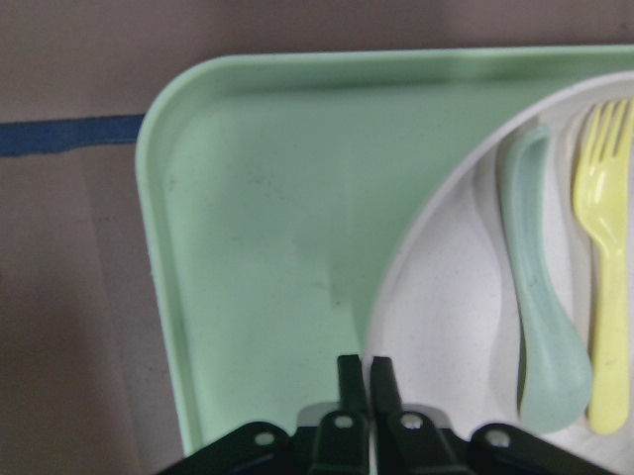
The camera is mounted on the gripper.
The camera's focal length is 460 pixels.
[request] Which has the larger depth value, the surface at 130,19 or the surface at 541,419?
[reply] the surface at 541,419
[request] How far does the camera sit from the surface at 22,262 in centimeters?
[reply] 16.6 cm
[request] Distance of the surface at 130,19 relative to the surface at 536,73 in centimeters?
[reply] 16.9 cm
